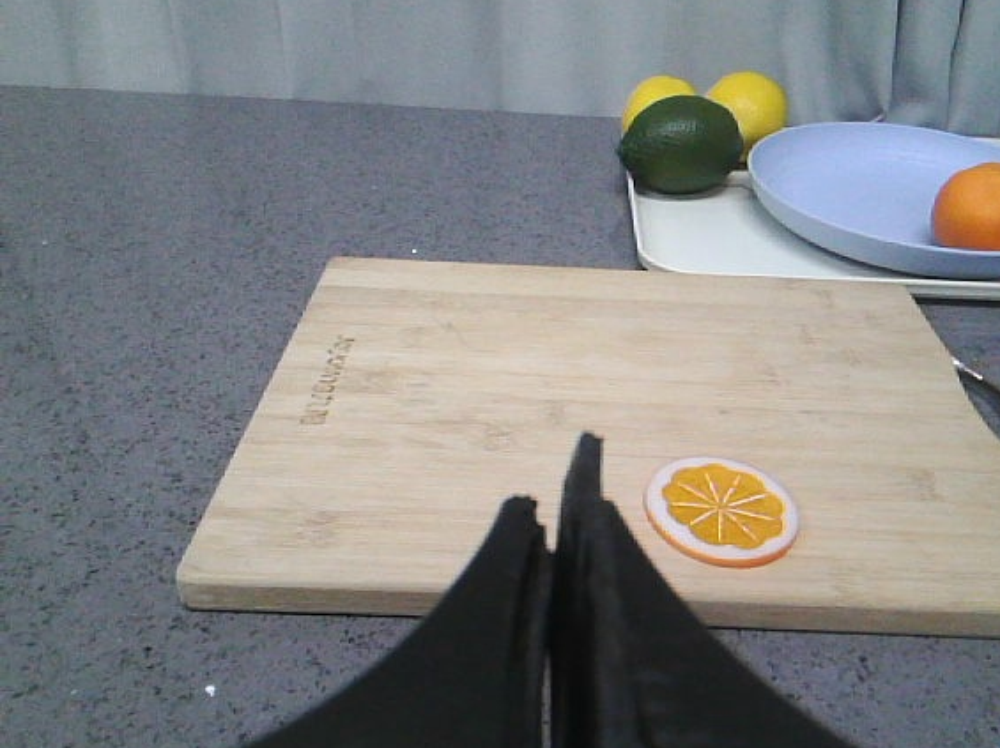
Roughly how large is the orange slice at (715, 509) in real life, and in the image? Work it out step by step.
Physical span ≈ 5.7 cm
Opposite edges: (649, 487), (795, 536)
Span in pixels = √((795 − 649)² + (536 − 487)²) = 154 px
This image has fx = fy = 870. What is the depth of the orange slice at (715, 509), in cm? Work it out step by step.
Distance = focal length × physical span / span in pixels = 870 × 5.7 / 154 = 32.2 cm
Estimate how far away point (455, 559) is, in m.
0.309
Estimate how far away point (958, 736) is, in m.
0.279
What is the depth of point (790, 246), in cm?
56.7
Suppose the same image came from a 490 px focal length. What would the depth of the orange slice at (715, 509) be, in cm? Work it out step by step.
Distance = focal length × physical span / span in pixels = 490 × 5.7 / 154 = 18.1 cm
